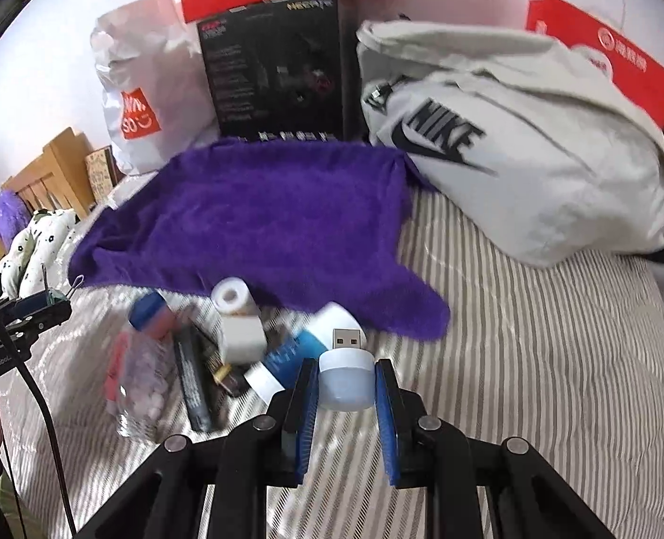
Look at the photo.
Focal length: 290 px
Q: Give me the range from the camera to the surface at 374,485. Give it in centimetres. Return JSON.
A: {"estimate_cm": 13.5}
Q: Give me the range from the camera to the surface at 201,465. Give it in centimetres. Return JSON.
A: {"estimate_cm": 5.8}
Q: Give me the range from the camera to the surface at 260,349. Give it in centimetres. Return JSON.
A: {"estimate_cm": 18.5}
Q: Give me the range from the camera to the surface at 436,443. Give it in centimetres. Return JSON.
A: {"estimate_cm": 6.1}
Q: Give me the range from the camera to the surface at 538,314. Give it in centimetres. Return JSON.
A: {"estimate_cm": 19.9}
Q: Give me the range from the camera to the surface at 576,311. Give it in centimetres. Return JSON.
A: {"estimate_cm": 19.5}
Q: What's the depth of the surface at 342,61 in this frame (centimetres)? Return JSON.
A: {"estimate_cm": 30.3}
